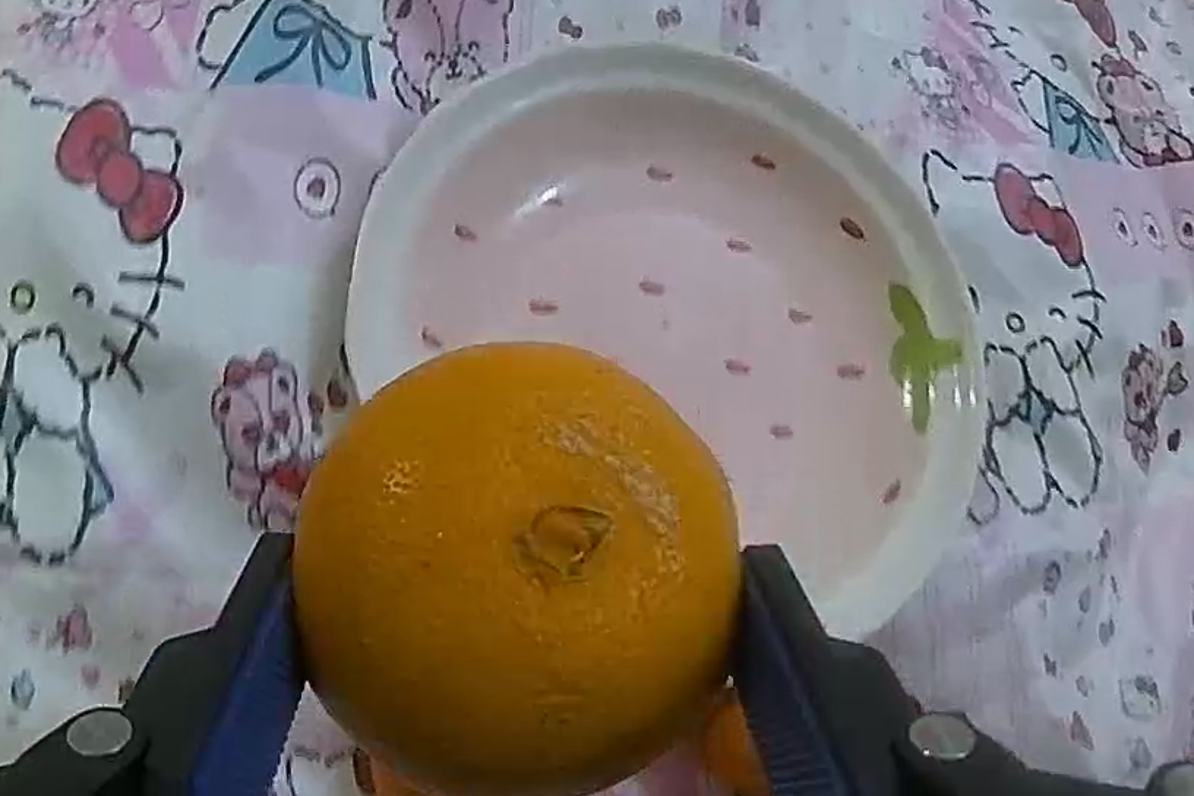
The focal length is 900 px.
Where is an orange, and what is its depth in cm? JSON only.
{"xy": [515, 587], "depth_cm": 9.4}
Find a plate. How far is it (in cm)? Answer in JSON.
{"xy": [861, 581], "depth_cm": 23.8}
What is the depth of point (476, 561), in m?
0.095
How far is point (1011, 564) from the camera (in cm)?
25.8
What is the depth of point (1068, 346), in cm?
29.1
